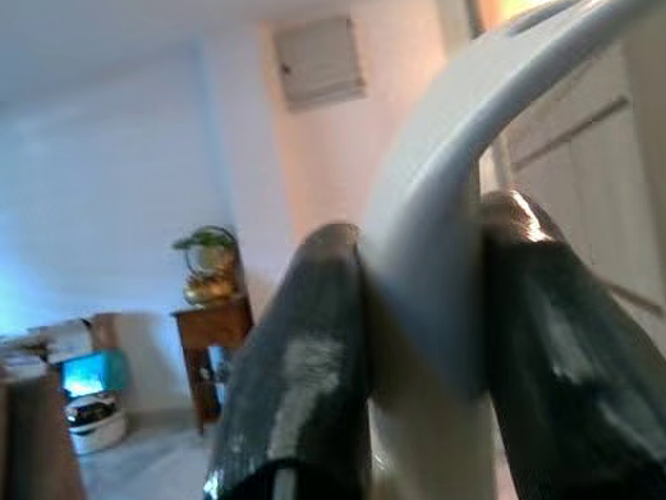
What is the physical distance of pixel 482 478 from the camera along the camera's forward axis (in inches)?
3.50

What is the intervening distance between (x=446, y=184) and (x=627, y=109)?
0.820 meters

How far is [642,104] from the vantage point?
71.2 cm

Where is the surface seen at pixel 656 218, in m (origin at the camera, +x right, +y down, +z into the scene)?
(0.479, -0.047, 0.750)

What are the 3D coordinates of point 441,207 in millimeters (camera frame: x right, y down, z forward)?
(14, -5, 65)

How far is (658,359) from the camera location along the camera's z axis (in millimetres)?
72

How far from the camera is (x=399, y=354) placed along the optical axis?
7.7 centimetres

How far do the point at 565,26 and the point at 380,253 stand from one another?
36 mm

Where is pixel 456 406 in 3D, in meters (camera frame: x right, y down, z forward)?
(0.020, 0.024, 0.081)

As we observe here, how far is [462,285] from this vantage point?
71mm

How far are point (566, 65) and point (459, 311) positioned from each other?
0.034 meters

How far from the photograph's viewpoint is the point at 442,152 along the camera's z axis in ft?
0.205

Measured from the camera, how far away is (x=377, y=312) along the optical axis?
0.243 ft

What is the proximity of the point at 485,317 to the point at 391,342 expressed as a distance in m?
0.014

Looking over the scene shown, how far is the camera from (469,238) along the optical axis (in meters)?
0.069

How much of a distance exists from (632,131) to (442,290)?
81.0 centimetres

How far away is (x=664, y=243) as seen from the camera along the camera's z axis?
2.529ft

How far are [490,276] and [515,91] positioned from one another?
0.025m
